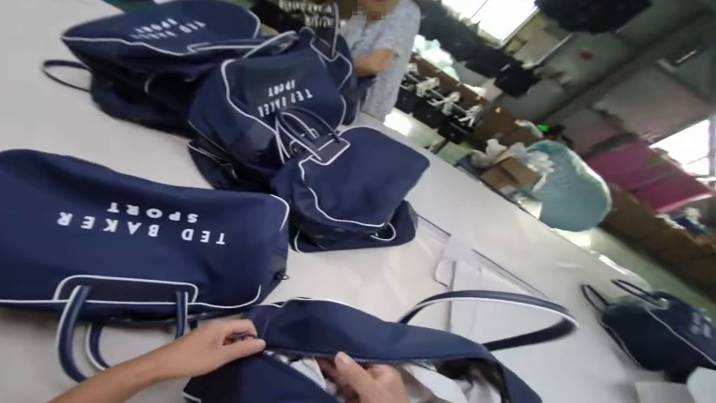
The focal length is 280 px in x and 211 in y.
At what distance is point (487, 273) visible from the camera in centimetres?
107.7

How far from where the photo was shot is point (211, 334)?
267 mm

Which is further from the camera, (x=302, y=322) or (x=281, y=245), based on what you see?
(x=281, y=245)

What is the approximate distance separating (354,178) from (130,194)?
1.584 ft

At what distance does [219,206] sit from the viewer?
1.614 ft

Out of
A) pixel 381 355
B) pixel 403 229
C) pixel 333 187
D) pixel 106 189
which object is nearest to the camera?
pixel 381 355

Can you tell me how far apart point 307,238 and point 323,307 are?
1.272 feet

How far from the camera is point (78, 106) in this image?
2.380 ft

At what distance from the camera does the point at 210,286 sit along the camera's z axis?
0.46m

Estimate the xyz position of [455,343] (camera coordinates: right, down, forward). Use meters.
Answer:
(0.121, 0.228, 0.329)

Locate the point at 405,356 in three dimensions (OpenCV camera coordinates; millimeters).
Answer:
(54, 221, 282)

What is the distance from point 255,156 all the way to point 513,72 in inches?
93.89

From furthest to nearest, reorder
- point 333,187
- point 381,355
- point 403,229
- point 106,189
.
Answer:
point 403,229 > point 333,187 > point 106,189 > point 381,355

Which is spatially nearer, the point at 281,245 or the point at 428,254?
the point at 281,245

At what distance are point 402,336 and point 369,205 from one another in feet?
1.39

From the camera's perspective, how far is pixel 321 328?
0.937 ft

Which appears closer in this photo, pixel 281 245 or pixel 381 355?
pixel 381 355

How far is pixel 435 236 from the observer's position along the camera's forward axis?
3.552 feet

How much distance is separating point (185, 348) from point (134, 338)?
0.820 ft

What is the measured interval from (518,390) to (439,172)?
126.9cm

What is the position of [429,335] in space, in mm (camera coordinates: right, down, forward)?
(90, 217, 330)

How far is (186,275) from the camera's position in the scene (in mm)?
444

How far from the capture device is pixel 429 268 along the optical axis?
921mm
